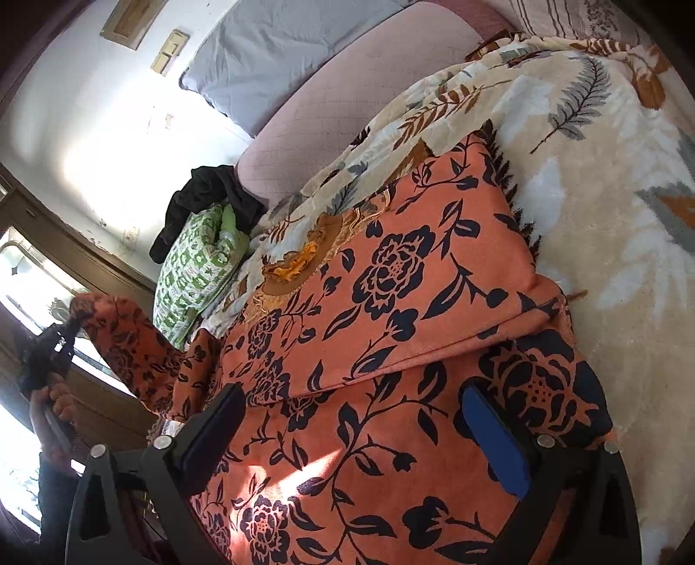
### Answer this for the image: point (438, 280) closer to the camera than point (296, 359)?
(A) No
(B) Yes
(B) Yes

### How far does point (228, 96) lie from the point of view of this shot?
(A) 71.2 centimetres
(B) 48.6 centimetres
(B) 48.6 centimetres

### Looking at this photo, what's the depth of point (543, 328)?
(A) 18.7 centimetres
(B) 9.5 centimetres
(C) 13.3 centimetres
(B) 9.5 centimetres

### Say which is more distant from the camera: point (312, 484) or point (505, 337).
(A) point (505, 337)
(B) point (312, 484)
(B) point (312, 484)

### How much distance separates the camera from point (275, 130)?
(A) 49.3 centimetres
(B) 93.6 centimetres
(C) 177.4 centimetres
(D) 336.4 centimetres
(A) 49.3 centimetres

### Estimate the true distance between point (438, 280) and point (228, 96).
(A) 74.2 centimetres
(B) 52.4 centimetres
(A) 74.2 centimetres

